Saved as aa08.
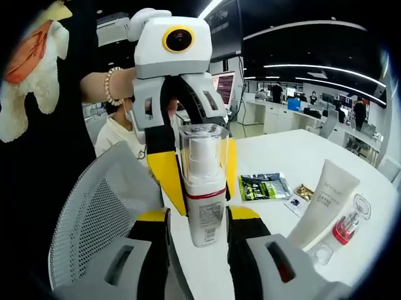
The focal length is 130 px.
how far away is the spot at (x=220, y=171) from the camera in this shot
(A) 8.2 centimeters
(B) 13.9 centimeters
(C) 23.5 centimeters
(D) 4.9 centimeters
(A) 8.2 centimeters

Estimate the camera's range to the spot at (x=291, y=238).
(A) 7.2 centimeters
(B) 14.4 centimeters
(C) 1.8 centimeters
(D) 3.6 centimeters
(B) 14.4 centimeters

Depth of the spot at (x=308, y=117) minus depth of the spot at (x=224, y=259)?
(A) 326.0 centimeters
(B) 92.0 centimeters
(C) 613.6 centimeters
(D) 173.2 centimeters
(D) 173.2 centimeters

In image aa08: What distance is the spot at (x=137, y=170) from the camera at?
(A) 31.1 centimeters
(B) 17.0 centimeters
(A) 31.1 centimeters

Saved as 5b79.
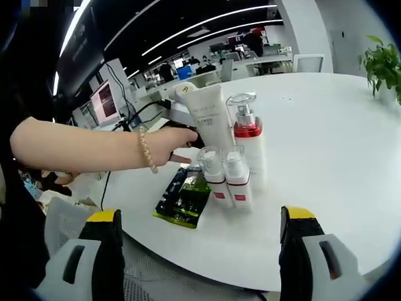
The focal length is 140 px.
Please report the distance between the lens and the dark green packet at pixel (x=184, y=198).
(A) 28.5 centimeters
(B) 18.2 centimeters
(A) 28.5 centimeters

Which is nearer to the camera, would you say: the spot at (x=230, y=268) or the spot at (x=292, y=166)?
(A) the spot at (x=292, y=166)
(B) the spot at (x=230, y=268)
(B) the spot at (x=230, y=268)

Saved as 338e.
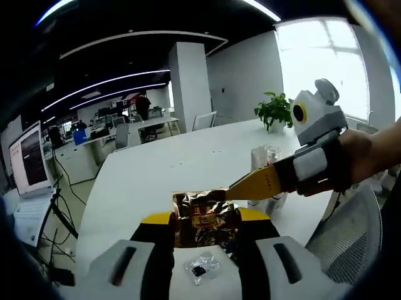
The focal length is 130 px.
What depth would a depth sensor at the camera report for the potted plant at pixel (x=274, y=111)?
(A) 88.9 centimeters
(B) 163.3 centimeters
(A) 88.9 centimeters

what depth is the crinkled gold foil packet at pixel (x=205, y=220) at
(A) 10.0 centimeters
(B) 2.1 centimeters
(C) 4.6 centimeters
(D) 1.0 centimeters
(A) 10.0 centimeters

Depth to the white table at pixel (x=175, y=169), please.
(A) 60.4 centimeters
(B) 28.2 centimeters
(A) 60.4 centimeters

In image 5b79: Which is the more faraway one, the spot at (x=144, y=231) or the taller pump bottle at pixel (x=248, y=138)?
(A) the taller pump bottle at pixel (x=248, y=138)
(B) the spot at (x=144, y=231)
(B) the spot at (x=144, y=231)

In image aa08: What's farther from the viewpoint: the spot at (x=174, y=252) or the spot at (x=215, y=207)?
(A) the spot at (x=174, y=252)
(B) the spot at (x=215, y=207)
(A) the spot at (x=174, y=252)

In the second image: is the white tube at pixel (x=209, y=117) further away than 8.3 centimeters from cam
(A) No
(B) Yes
(B) Yes

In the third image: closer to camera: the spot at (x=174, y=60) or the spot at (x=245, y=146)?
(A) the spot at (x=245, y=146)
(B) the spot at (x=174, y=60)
(A) the spot at (x=245, y=146)

